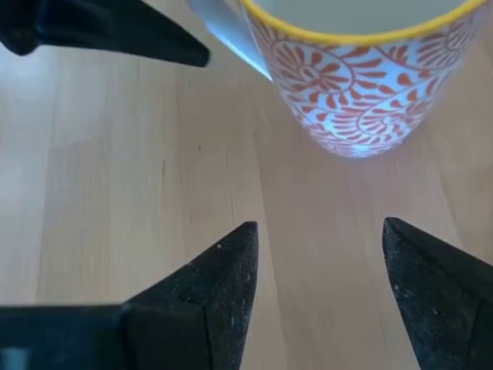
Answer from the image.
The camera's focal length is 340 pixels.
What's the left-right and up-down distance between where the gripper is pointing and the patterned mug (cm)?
1.8cm right and 5.2cm up

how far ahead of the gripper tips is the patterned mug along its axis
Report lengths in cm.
0.5cm

